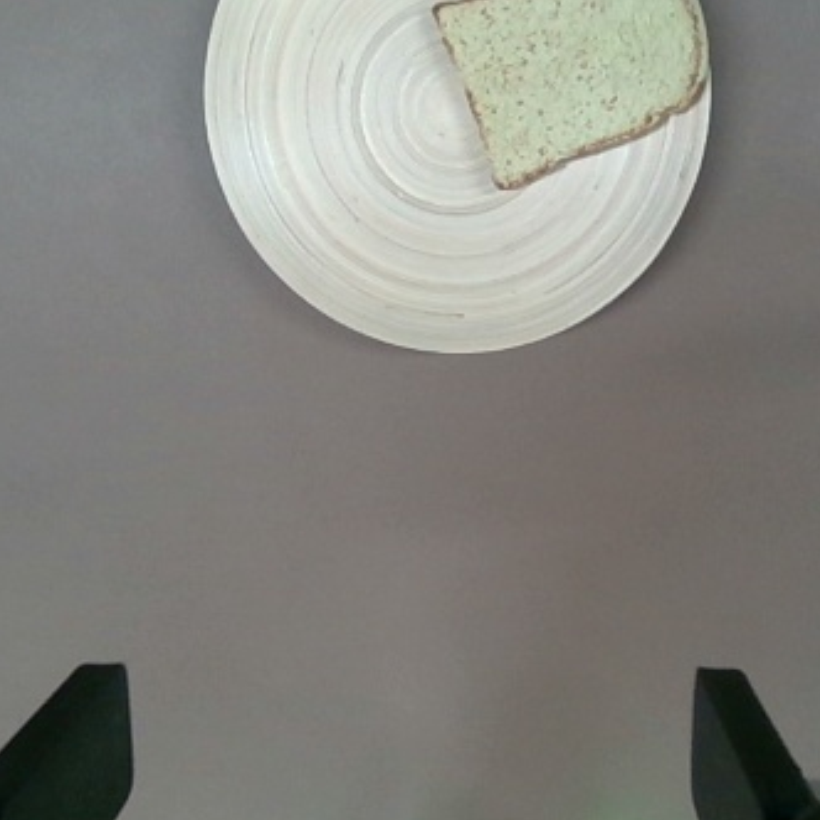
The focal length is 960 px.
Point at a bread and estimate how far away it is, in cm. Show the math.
Position in the image: (576, 55)
Opposite edges: (470, 98), (698, 4)
Size in the image = √((698 - 470)² + (98 - 4)²) = 247 px
Real size ≈ 14.0 cm
Depth = focal length × real size / size in the image = 960 × 14.0 / 247 = 54.4 cm
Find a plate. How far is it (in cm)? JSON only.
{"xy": [342, 129], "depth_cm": 59.9}
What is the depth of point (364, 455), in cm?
66.1
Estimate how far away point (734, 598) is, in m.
0.674
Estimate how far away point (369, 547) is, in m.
0.676
